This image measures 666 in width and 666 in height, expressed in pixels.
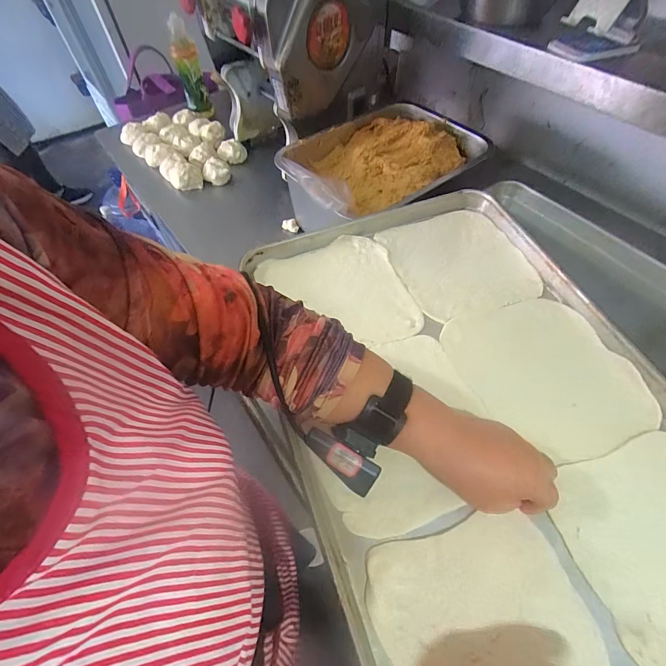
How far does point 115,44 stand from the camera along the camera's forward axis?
125.6 cm

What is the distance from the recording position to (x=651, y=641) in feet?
0.95

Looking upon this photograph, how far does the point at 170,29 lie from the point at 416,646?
1.27 metres

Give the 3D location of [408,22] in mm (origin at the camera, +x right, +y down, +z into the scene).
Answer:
(154, -633, 720)

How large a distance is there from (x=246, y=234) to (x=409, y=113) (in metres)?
0.48

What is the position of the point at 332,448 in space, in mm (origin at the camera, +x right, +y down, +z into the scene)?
(-1, 100, 305)

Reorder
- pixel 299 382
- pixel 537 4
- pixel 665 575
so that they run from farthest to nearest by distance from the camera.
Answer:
pixel 537 4 → pixel 665 575 → pixel 299 382

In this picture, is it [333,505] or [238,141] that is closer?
[333,505]

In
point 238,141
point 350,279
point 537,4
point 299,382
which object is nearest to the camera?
point 299,382

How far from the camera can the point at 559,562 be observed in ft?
1.04

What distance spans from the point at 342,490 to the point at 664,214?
903 mm

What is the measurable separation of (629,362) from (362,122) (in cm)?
63.6

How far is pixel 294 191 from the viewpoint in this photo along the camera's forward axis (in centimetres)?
69.2

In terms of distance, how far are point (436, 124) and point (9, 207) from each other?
733 mm

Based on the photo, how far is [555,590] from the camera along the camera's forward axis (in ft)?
1.01

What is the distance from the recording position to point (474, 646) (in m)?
0.29

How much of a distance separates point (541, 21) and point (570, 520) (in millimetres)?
821

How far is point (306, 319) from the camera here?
0.30 m

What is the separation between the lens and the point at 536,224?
64.0cm

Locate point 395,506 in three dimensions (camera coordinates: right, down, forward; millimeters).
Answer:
(62, 171, 347)

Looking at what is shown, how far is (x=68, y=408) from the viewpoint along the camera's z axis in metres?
0.16

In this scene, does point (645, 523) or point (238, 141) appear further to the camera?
point (238, 141)

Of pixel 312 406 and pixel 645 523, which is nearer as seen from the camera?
pixel 312 406
